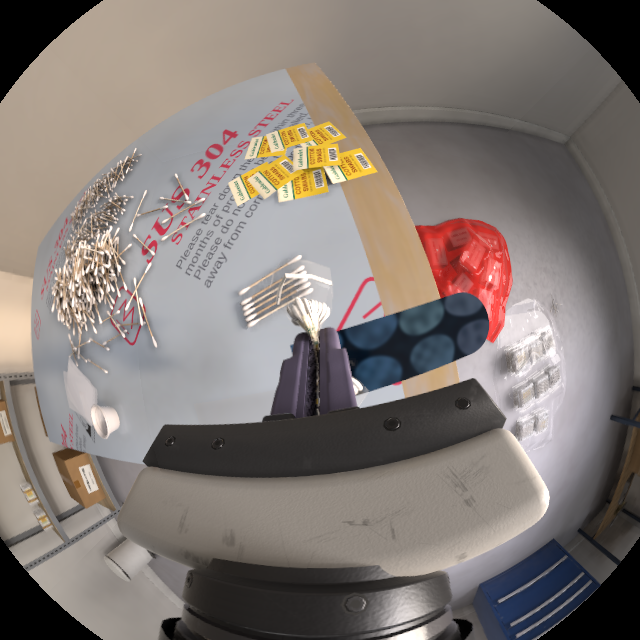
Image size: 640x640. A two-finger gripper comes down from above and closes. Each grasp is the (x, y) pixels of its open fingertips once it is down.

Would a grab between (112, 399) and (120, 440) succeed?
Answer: Yes

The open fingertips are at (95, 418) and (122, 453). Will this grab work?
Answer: No

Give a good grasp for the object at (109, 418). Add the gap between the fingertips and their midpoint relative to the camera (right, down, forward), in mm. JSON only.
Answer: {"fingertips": [[103, 395], [119, 441]], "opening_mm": 75, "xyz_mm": [-323, 152, 232]}

